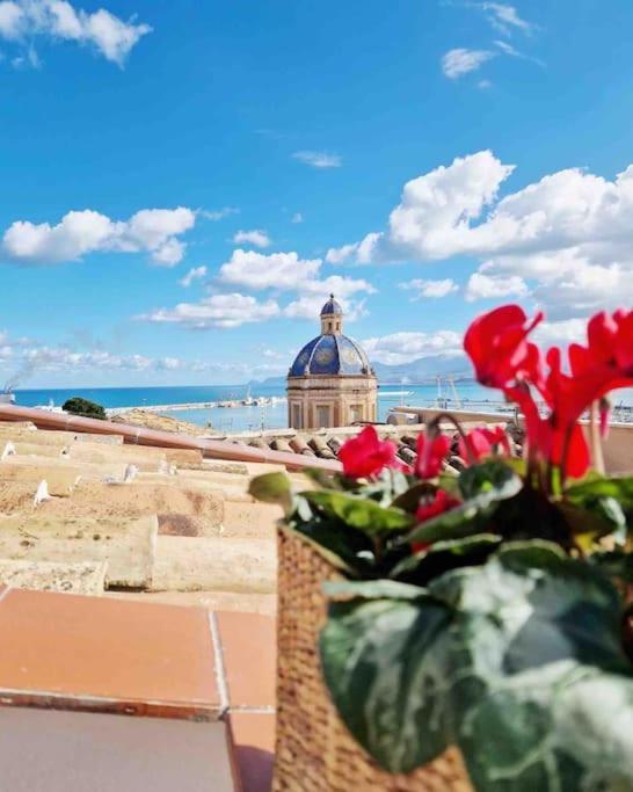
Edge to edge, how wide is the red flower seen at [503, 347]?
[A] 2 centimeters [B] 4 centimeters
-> [B]
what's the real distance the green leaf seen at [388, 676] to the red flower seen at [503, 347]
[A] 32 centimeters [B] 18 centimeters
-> [B]
